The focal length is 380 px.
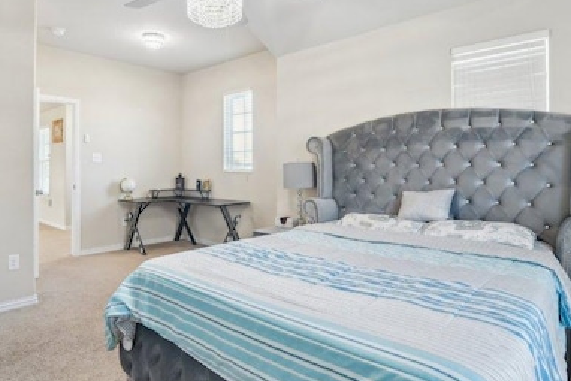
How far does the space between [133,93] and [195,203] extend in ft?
6.44

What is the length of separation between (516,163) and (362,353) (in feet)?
7.55

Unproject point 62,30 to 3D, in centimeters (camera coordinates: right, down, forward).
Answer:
(-253, -181, 401)

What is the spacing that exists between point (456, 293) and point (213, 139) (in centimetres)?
464

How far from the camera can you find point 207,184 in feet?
18.8

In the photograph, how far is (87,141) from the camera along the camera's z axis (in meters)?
5.03

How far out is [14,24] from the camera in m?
3.07

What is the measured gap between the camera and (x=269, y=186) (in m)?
5.02

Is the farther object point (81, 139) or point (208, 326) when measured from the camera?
point (81, 139)

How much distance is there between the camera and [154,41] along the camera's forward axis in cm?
410

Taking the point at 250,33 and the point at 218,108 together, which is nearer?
the point at 250,33

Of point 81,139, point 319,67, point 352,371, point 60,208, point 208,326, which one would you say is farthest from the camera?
point 60,208

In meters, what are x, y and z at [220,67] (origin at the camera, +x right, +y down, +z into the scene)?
(-0.99, -1.84, 5.49)

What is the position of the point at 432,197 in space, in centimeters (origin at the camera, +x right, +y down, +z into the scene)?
(111, 4, 302)

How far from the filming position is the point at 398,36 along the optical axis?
342 cm

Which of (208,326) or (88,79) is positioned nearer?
(208,326)

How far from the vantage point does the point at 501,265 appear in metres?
2.02

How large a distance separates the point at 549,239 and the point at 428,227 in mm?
774

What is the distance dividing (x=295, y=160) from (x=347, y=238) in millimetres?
1727

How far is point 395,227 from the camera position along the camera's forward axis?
2.91m

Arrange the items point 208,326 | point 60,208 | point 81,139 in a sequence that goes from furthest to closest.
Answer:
point 60,208 > point 81,139 > point 208,326

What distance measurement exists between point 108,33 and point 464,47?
12.2 ft

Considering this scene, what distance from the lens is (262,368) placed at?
4.35 ft
